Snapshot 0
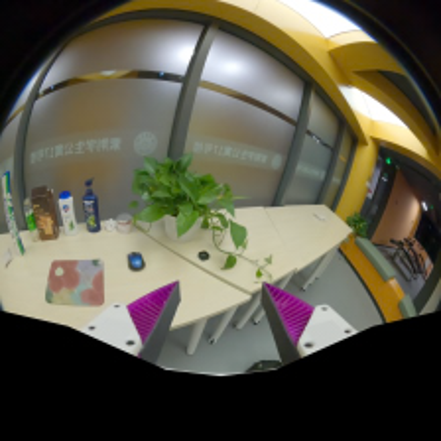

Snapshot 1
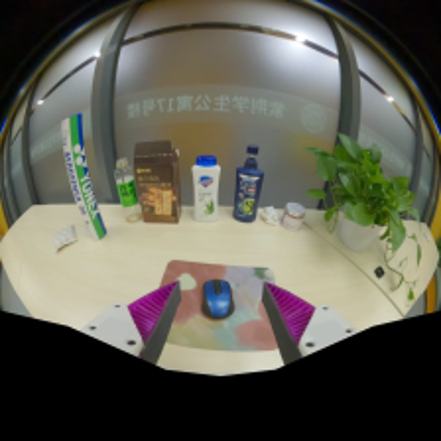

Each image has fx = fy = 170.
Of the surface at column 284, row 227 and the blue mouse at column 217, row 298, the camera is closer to the blue mouse at column 217, row 298.
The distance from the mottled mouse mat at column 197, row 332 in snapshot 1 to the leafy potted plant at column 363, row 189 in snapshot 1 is 57 cm.
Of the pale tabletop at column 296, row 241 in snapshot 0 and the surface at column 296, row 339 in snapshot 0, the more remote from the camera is the pale tabletop at column 296, row 241 in snapshot 0.
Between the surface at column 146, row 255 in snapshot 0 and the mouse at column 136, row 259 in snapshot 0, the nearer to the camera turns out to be the mouse at column 136, row 259 in snapshot 0.
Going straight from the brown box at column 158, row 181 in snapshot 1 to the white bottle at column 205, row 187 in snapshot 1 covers 13 cm.
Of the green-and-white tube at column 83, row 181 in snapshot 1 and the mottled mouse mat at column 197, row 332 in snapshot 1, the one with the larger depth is the green-and-white tube.
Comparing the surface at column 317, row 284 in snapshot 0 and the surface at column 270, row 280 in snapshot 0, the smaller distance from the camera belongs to the surface at column 270, row 280 in snapshot 0.
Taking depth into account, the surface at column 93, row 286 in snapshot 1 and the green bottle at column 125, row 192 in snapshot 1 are 29 cm apart.
